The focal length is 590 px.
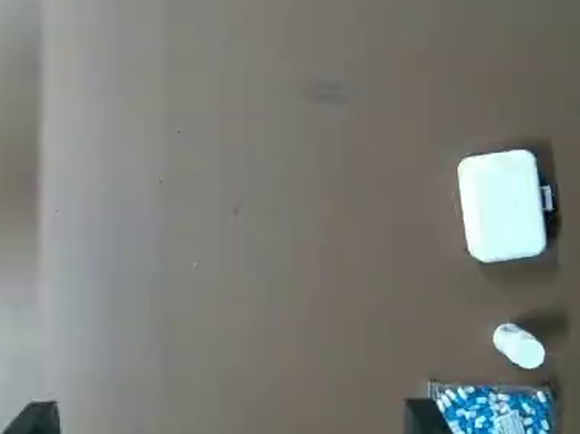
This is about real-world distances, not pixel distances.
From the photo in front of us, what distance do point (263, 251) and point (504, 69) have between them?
0.316 metres

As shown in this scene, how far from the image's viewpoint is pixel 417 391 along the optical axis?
2.114ft

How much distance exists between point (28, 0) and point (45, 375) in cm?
40.0

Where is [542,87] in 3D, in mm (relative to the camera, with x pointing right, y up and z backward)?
(265, 136, -624)

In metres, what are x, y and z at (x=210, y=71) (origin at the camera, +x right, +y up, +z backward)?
(-0.083, 0.153, -0.614)

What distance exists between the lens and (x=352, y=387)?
0.642m

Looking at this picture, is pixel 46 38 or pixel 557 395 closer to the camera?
pixel 46 38

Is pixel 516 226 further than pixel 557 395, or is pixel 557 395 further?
pixel 557 395

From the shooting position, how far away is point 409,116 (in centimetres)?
62.3

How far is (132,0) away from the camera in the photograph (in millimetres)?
606

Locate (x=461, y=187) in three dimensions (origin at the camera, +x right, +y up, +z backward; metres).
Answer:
(0.177, 0.031, -0.620)

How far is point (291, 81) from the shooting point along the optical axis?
2.024 ft

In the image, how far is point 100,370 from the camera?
63.4 cm

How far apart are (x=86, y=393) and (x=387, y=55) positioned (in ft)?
1.584

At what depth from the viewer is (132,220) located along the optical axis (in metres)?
0.623

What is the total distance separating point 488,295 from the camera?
63.9cm

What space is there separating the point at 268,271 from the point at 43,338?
253 millimetres

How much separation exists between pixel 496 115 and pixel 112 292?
0.447 metres

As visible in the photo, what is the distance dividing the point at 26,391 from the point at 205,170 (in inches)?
12.17

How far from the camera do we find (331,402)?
2.109 feet
